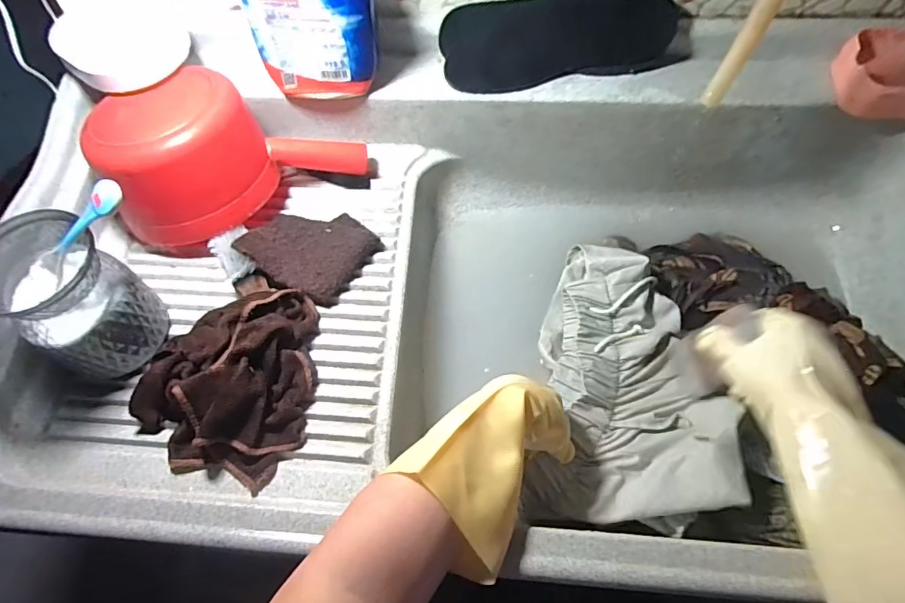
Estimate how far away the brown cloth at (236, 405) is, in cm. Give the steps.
Edge pixels: (254, 292), (254, 495)
Physical size: about 18.6 cm
Size in pixels = 495 - 292 = 203 px
Focal length: about 480 px
Depth = focal length * physical size / size in pixels = 480 * 18.6 / 203 = 44.0 cm
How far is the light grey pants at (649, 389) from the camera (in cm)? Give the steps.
Edge pixels: (617, 246), (617, 524)
Physical size: about 30.0 cm
Size in pixels = 524 - 246 = 278 px
Depth = focal length * physical size / size in pixels = 480 * 30.0 / 278 = 51.8 cm
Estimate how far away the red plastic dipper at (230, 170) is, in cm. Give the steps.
Edge pixels: (139, 241), (363, 143)
Physical size: about 25.9 cm
Size in pixels = sqrt((363 - 139)^2 + (241 - 143)^2) = 244 px
Depth = focal length * physical size / size in pixels = 480 * 25.9 / 244 = 51.0 cm
